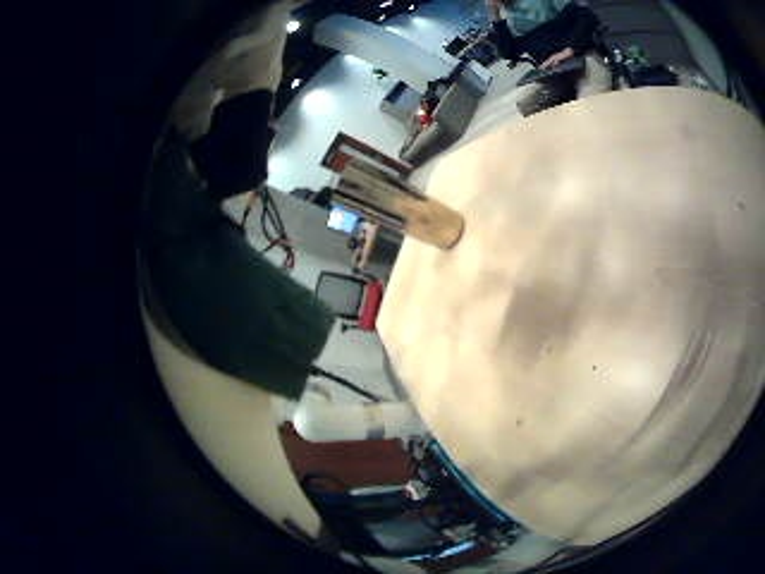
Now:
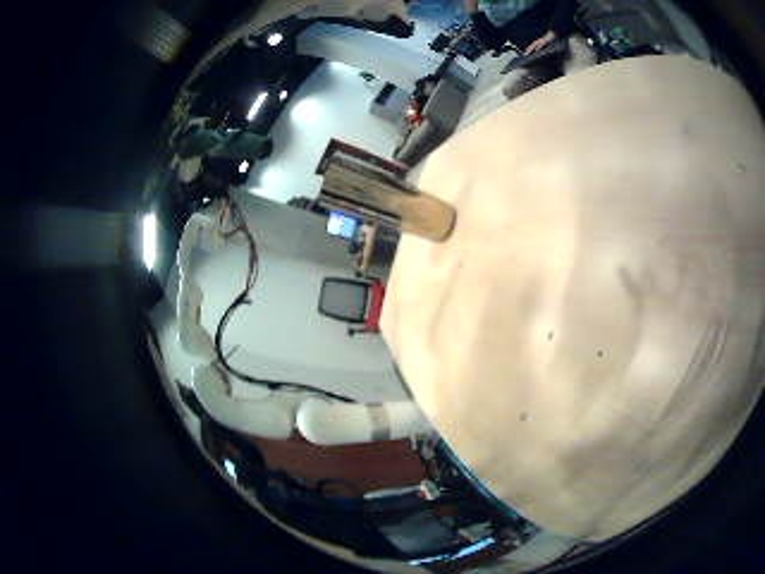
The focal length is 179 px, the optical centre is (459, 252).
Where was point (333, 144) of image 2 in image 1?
[340, 138]
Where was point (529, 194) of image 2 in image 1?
[538, 213]
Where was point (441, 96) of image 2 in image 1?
[452, 100]
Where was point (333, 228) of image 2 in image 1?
[334, 222]
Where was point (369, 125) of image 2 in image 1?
[377, 122]
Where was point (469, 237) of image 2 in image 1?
[476, 248]
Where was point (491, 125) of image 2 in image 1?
[503, 138]
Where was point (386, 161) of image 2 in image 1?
[391, 159]
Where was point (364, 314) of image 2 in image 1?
[358, 311]
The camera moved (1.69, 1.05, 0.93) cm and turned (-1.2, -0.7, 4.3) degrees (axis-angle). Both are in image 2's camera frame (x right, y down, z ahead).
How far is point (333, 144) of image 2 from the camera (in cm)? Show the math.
Match in image 1: (340, 138)
Lens distortion: too large to triangulate
Estimated depth ≈ 266.6 cm
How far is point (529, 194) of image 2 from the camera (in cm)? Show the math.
Match in image 1: (538, 213)
Lens distortion: small
Corrected for the turn = (538, 213) rotated by (1.2, 0.7, -4.3) degrees = (538, 203)
Disparity in x = 538 - 529 = 9 px, too small to triangulate
Estimated depth ≈ 25.4 cm
